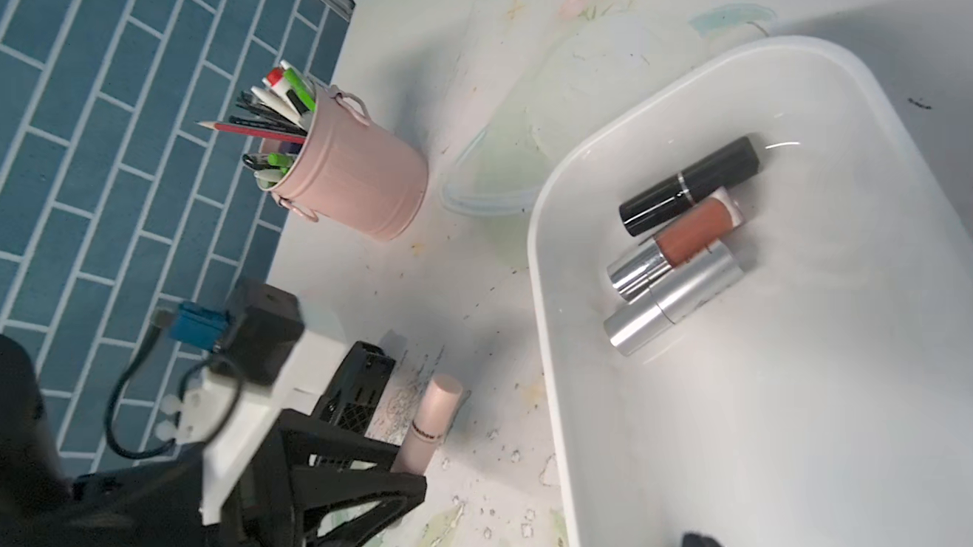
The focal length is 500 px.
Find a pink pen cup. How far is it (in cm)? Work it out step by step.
Pixel: (356, 179)
Endpoints: (303, 144), (422, 200)
Apparent size = sqrt((422 - 303)^2 + (200 - 144)^2) = 132 px
Real size ≈ 11.5 cm
Depth = focal length * real size / apparent size = 500 * 11.5 / 132 = 43.6 cm
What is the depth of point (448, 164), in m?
0.459
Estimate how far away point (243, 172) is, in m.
0.687
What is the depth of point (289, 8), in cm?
71.5
